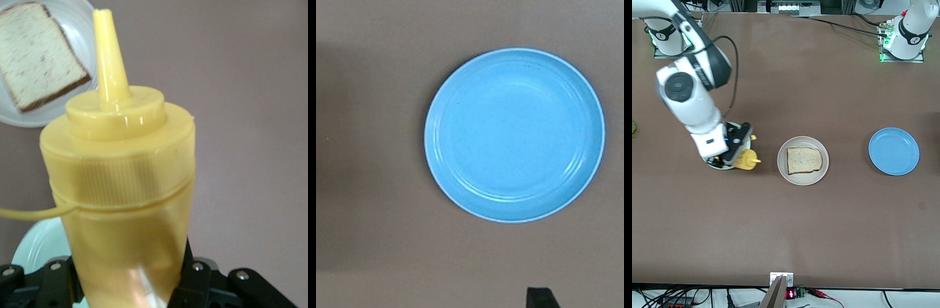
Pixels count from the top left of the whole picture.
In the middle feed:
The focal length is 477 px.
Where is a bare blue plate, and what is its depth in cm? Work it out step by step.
Location: (513, 134)
Opposite edges: (424, 135), (604, 135)
Size in the image = 604 − 424 = 180 px
Real size ≈ 19.9 cm
Distance from the camera = focal length × real size ÷ size in the image = 477 × 19.9 ÷ 180 = 52.7 cm
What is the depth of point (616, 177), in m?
0.55
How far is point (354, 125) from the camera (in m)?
0.55
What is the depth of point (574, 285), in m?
0.58
